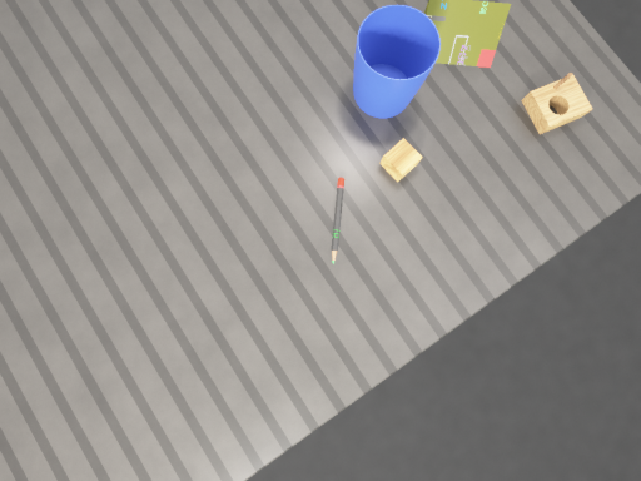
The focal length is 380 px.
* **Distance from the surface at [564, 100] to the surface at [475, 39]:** 137 mm
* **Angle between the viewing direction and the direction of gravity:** 9°
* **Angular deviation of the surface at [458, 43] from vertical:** 42°
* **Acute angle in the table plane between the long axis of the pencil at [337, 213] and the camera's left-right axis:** 84°
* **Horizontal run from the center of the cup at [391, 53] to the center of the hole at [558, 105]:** 220 mm
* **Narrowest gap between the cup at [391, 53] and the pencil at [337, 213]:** 93 mm
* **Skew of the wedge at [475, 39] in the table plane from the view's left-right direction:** 4°
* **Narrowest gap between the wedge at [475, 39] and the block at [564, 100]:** 60 mm
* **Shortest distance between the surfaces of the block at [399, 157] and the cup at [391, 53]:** 38 mm
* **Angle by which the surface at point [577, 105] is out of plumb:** 89°
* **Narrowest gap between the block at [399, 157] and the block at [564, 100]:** 167 mm
